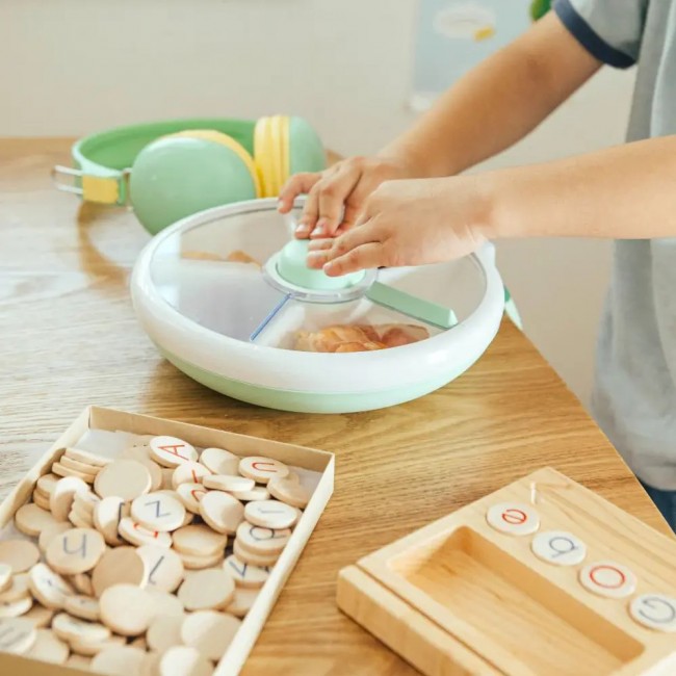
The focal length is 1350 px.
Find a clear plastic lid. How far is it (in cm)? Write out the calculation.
Location: (282, 312)
Endpoints: (151, 268), (469, 312)
Size in the image = √((469 − 151)² + (312 − 268)²) = 321 px
Physical size ≈ 17.6 cm
Depth = focal length × physical size / size in the image = 1350 × 17.6 / 321 = 74.0 cm
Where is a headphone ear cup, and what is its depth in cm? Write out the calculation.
Location: (189, 177)
Endpoints: (130, 193), (252, 159)
Size in the image = √((252 − 130)² + (193 − 159)²) = 127 px
Physical size ≈ 7.9 cm
Depth = focal length × physical size / size in the image = 1350 × 7.9 / 127 = 84.0 cm
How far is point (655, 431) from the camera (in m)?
0.839
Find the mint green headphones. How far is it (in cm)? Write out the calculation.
Location: (189, 163)
Endpoints: (56, 180), (322, 149)
Size in the image = √((322 − 56)² + (180 − 149)²) = 268 px
Physical size ≈ 17.5 cm
Depth = focal length × physical size / size in the image = 1350 × 17.5 / 268 = 88.2 cm
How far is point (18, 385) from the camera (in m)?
0.711
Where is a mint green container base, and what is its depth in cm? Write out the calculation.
Location: (311, 399)
Endpoints: (158, 349), (464, 371)
Size in the image = √((464 − 158)² + (371 − 349)²) = 307 px
Physical size ≈ 15.6 cm
Depth = focal length × physical size / size in the image = 1350 × 15.6 / 307 = 68.6 cm
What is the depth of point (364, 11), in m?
1.194
